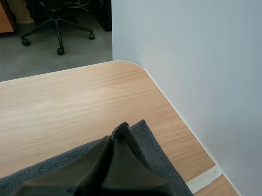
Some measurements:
Input: What depth does the camera see the point at x=134, y=119 at (m)? Leave out the unit.
Output: 0.203
Input: is the tabletop at x=82, y=102 closer than 0.51 m to the camera
Output: yes
Input: I want to know how far the towel at x=160, y=163 is from the camera. [m] Leave out the unit.
Output: 0.165
Input: How far are the towel at x=160, y=163 and the tabletop at x=82, y=102 from each other (m)? Leave out the unit.
Output: 0.124
Input: Quick one: depth of the point at x=85, y=40 (m)? Leave out the unit.
Output: 1.549
Input: How distant is the white tape strip at x=205, y=179 from the point at x=85, y=40 (m)? Leave out the unit.
Output: 1.627
Input: Could you tell me how far apart the point at x=75, y=18 and the point at x=134, y=119 really are (m)? Leave out the unit.
Output: 1.870
